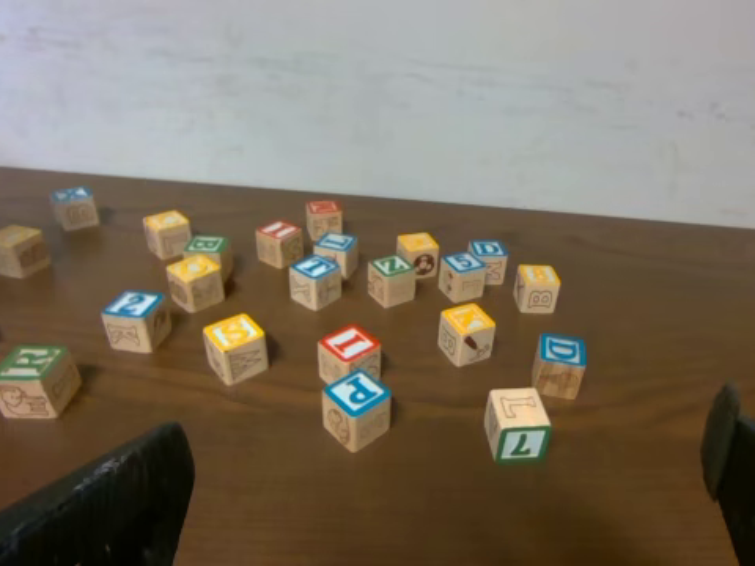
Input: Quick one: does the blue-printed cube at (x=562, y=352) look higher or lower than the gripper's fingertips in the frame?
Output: higher
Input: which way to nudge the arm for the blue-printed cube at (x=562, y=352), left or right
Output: right
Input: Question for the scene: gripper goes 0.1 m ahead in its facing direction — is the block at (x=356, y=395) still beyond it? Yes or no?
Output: yes
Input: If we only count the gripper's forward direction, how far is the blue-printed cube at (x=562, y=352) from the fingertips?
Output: 22.2 cm
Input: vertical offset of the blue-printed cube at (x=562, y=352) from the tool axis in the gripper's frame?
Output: down 11.6 cm
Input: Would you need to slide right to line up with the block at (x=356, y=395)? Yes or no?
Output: no
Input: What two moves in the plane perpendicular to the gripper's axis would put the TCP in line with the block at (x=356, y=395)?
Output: left 5.1 cm, down 11.0 cm
